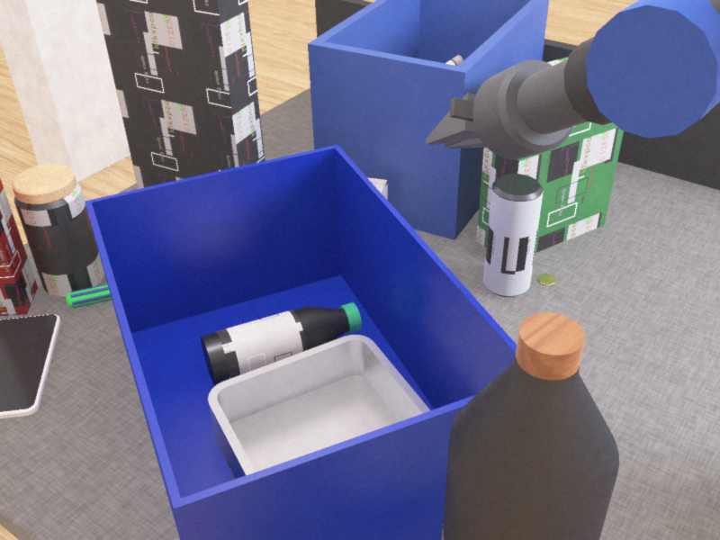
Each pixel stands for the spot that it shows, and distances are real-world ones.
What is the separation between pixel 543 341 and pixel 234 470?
39.1 cm

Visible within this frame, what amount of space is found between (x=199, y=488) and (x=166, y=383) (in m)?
0.138

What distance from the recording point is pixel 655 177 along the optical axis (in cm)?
108.1

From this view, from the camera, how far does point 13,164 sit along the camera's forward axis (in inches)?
107.10

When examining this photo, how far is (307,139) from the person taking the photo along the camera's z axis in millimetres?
1197

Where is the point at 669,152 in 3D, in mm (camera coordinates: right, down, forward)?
(425, -161, 1066)

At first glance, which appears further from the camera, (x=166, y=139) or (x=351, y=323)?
(x=166, y=139)

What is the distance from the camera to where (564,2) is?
3.977 meters

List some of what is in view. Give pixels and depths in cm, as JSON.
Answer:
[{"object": "bottle", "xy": [274, 338], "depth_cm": 76.0}]

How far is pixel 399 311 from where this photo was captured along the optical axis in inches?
29.90

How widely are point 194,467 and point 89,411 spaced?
0.135m

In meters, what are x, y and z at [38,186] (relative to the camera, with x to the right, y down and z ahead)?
(-0.339, -0.088, 0.816)

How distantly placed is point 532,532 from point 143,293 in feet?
1.782

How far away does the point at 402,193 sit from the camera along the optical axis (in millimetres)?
968

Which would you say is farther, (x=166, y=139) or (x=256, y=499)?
(x=166, y=139)

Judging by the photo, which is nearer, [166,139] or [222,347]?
[222,347]

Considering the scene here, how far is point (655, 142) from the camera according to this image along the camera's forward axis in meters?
1.070

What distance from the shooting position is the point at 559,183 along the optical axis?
897mm
